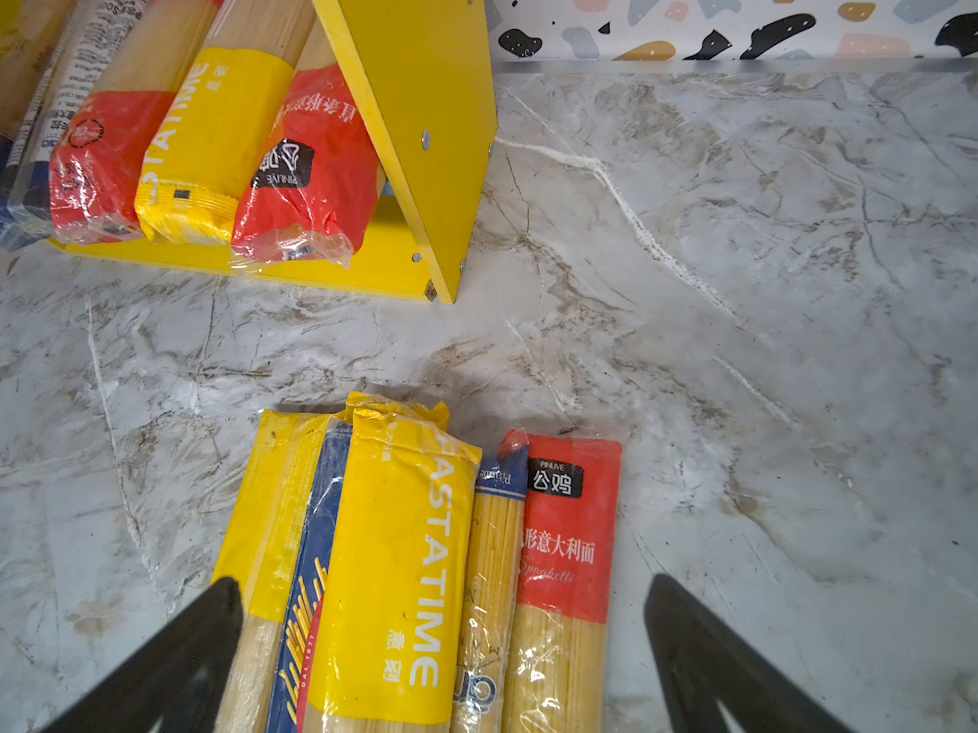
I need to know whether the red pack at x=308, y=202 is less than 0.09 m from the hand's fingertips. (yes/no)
No.

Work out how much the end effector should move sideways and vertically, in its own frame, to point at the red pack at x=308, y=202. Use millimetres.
66 mm left / 61 mm up.

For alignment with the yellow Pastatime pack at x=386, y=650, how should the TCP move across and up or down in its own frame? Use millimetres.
29 mm left / 142 mm down.

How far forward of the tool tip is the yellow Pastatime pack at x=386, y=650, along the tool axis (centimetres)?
7.1 cm.

